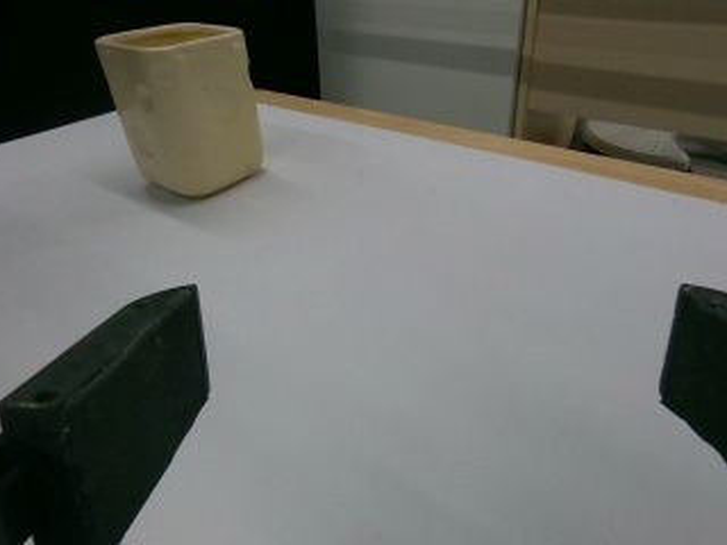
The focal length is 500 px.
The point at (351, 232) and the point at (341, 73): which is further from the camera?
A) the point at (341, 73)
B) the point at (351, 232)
A
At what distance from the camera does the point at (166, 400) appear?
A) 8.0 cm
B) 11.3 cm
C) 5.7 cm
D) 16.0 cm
A
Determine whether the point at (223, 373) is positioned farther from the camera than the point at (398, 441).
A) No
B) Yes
B
